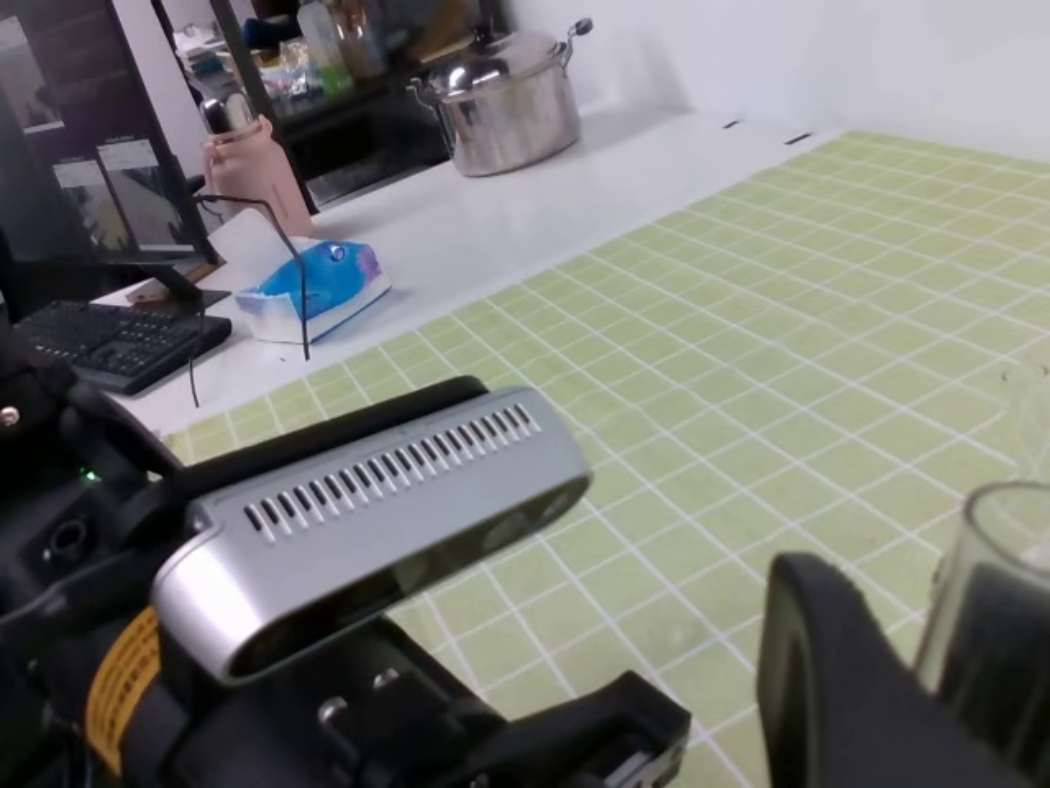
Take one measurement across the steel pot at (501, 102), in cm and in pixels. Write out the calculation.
True span ≈ 19.7 cm
Opposite edges: (498, 39), (512, 170)
Span in pixels = √((512 − 498)² + (170 − 39)²) = 132 px
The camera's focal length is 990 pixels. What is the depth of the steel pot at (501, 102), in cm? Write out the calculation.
Distance from the camera = focal length × true span / span in pixels = 990 × 19.7 / 132 = 147.8 cm
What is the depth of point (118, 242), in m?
1.259
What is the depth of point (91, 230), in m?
1.291
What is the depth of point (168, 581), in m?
0.198
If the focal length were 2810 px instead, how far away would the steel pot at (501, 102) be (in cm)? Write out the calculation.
Distance from the camera = focal length × true span / span in pixels = 2810 × 19.7 / 132 = 419.4 cm
